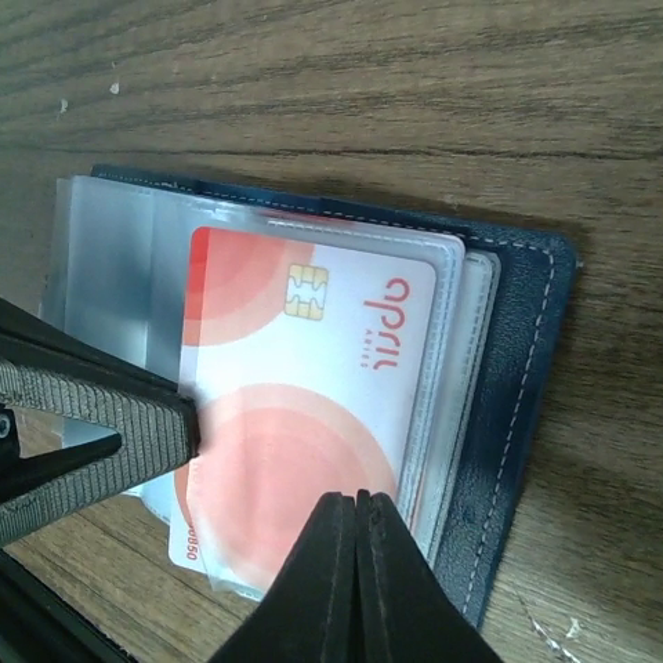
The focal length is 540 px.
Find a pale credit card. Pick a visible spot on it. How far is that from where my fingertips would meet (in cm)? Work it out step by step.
Where the fingertips would meet: at (355, 526), depth ≈ 9.5 cm
Pale credit card: at (304, 334), depth ≈ 11.6 cm
Forward = object depth - fingertip depth = 11.6 - 9.5 = 2.1 cm
Right of the fingertips ≈ -1.1 cm
Down from the fingertips ≈ -3.4 cm
Straight-line distance = √(forward² + right² + down²) = √(2.1² + (-1.1)² + (-3.4)²) = 4.1 cm
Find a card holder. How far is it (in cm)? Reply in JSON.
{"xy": [537, 261], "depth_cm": 10.5}
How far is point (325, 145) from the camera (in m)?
0.135
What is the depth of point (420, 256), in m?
0.107
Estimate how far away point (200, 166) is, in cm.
16.1
